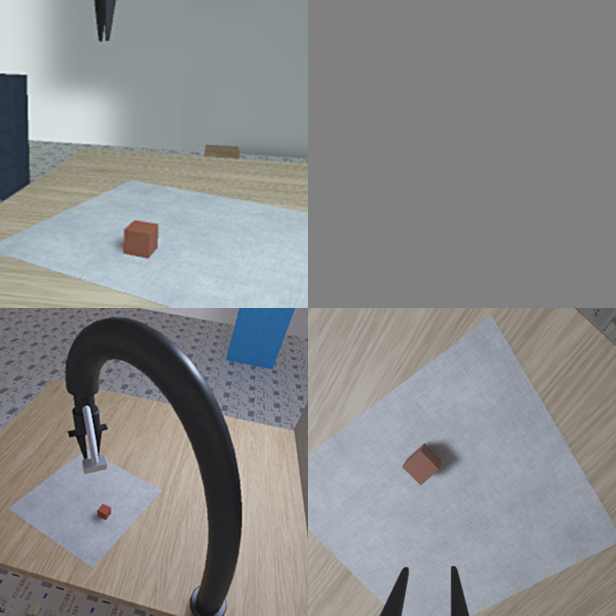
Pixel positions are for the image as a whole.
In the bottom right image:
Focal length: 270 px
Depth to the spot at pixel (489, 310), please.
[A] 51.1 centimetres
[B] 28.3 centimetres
[B]
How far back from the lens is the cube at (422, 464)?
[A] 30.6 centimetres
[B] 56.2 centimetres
[A]
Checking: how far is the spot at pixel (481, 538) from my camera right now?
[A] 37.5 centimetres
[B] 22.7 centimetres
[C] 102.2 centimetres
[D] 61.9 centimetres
[A]
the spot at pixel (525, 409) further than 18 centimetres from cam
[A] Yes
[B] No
[A]
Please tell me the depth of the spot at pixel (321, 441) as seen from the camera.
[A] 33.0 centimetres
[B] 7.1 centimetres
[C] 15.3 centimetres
[A]
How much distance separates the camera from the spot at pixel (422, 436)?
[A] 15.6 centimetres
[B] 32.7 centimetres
[B]
